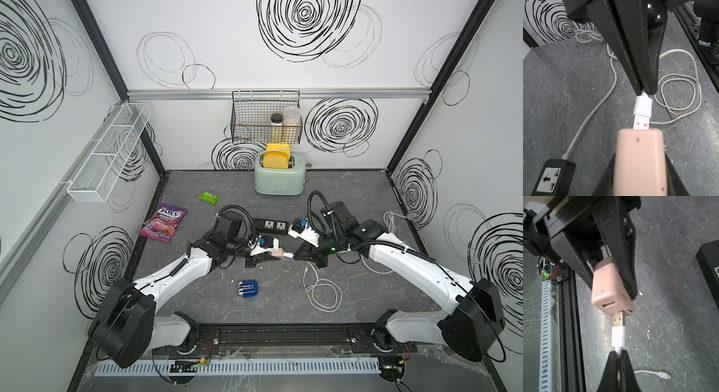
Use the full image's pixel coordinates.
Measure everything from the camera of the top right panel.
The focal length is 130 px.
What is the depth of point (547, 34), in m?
0.671
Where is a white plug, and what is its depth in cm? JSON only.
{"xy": [643, 106], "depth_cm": 10.3}
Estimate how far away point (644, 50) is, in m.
0.097
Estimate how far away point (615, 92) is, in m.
0.363
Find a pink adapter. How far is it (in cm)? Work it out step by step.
Location: (639, 158)
Opposite edges: (614, 164), (666, 164)
Span in the image = 666 − 614 = 52 px
Actual span ≈ 2.6 cm
Distance from the camera = focal length × actual span ÷ span in the image = 130 × 2.6 ÷ 52 = 6.5 cm
